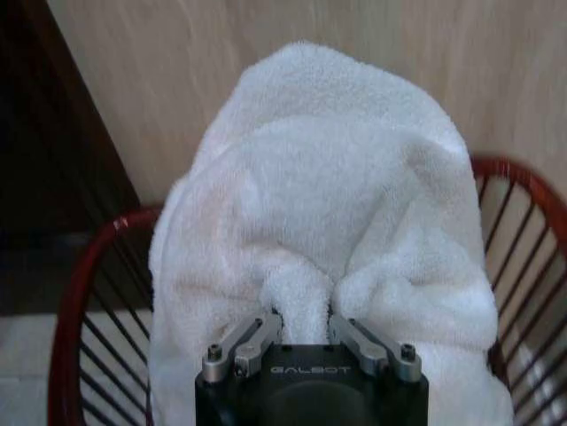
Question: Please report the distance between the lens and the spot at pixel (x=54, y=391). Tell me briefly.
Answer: Roughly 19.9 centimeters.

